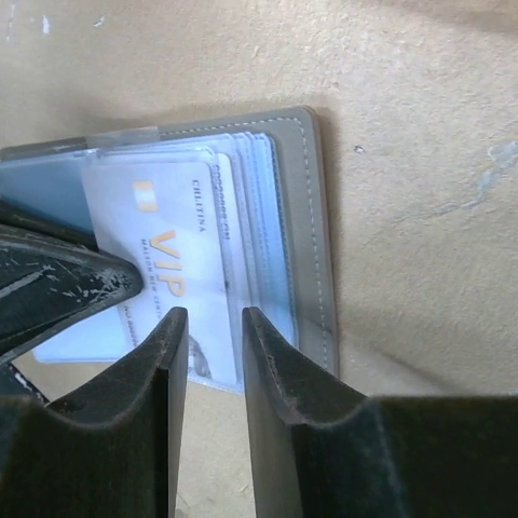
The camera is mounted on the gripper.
Q1. Which way should I jog the tool to line it up with the pale VIP credit card, left or right?
A1. left

Q2. Tell me whether the jaws would still fall short of the pale VIP credit card once pushed 20 mm along their axis. Yes or no?
A2. yes

